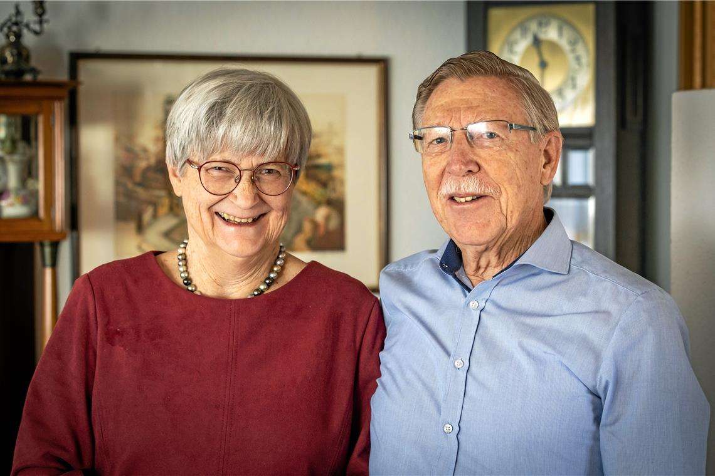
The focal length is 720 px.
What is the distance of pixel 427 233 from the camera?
10.5 ft

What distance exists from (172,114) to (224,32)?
1740mm

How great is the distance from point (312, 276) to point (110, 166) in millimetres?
1806

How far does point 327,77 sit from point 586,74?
1095mm

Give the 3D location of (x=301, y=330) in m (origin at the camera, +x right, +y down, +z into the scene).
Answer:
(-0.12, 0.19, 1.49)

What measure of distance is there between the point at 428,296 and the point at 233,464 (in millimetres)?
511

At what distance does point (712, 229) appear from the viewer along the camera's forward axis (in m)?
1.63

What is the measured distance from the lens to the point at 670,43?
2.69 meters

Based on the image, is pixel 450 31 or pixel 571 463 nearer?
pixel 571 463

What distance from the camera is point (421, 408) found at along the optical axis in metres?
1.34

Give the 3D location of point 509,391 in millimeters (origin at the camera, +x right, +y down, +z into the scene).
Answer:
(269, 272, 1264)

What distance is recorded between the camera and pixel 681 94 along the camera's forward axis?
5.54 feet

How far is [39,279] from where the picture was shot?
3061mm

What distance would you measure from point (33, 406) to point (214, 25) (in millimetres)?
2099

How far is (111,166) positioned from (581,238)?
6.38 feet

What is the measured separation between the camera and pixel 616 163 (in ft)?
8.62

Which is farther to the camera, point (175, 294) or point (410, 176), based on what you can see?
point (410, 176)

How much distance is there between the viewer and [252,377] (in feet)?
4.73

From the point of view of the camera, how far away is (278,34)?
312 cm

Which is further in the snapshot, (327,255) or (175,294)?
(327,255)

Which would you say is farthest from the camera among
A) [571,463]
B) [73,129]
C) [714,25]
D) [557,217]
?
[73,129]

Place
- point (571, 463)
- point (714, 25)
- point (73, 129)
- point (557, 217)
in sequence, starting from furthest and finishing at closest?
point (73, 129) → point (714, 25) → point (557, 217) → point (571, 463)

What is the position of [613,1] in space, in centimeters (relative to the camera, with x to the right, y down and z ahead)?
(94, -87, 263)
